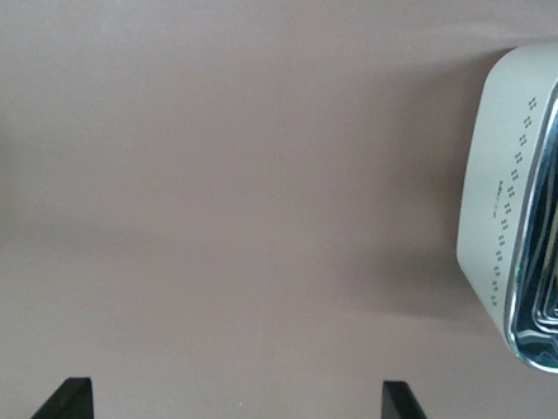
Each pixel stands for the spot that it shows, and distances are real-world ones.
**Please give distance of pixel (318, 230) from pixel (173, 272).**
18.1cm

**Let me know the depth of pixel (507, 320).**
37.9cm

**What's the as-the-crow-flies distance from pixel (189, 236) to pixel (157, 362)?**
18.0cm

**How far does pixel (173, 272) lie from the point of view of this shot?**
58.3cm

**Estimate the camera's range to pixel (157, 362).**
62.2cm

